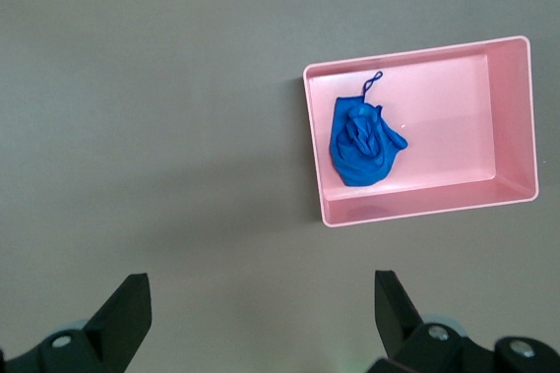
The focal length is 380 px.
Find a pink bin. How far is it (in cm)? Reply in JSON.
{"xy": [459, 99], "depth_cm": 63.7}
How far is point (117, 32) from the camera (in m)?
0.633
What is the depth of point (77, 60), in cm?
64.1
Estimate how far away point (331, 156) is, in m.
0.654
